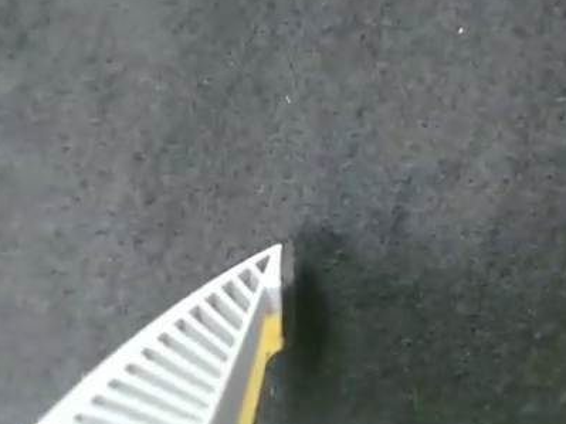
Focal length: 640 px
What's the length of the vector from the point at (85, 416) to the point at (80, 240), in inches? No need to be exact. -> 2 inches.
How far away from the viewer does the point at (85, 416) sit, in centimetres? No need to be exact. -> 9 centimetres.
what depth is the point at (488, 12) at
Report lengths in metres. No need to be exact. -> 0.13 metres.
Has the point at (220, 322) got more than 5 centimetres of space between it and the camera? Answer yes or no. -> Yes.
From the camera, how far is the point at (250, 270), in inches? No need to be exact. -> 5 inches.
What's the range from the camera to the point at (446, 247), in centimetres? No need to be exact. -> 13 centimetres.
